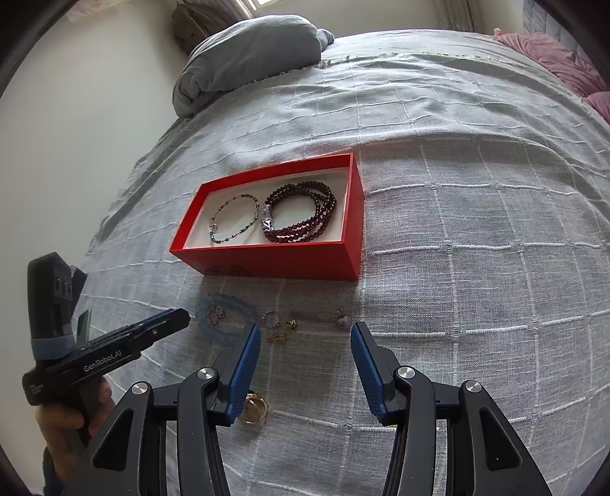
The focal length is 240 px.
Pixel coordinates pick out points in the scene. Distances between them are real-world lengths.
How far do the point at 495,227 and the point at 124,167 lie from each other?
1.720 metres

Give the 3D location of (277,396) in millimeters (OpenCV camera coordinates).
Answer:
(-23, 102, 167)

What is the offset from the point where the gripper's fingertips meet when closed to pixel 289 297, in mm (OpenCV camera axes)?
(-16, -12, 73)

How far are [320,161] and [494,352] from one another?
20.8 centimetres

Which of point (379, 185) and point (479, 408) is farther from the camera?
point (379, 185)

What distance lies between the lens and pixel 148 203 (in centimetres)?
44.6

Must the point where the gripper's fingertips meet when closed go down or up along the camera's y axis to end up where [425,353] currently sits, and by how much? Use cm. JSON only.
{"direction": "down", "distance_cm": 2.3}

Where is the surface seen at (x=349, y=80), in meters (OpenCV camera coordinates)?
(0.092, -0.407, 0.384)

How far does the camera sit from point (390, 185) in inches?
8.43

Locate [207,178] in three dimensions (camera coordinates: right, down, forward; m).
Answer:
(-0.175, -0.159, 0.368)

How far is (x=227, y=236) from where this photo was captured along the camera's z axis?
0.212 metres

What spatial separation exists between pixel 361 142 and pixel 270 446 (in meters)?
0.317

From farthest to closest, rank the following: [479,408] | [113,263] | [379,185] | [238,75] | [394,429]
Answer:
[238,75] > [113,263] > [379,185] > [394,429] > [479,408]

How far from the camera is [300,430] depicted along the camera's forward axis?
0.147m

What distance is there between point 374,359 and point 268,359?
121 mm

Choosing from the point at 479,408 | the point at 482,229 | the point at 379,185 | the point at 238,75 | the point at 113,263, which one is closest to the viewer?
the point at 479,408

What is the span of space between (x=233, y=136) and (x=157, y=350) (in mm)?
417

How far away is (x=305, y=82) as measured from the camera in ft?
1.488

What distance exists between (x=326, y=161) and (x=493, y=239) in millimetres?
162

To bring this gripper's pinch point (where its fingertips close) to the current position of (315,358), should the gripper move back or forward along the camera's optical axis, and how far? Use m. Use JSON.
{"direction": "forward", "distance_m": 0.042}

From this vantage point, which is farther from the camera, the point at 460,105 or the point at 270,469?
the point at 460,105

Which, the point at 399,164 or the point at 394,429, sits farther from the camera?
the point at 399,164

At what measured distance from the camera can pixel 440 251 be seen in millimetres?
168

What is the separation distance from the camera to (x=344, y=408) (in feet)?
0.472

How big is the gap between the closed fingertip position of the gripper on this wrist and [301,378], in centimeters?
6.1

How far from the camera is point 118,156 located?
3.296 ft

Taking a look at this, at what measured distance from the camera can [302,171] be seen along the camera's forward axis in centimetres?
20.5
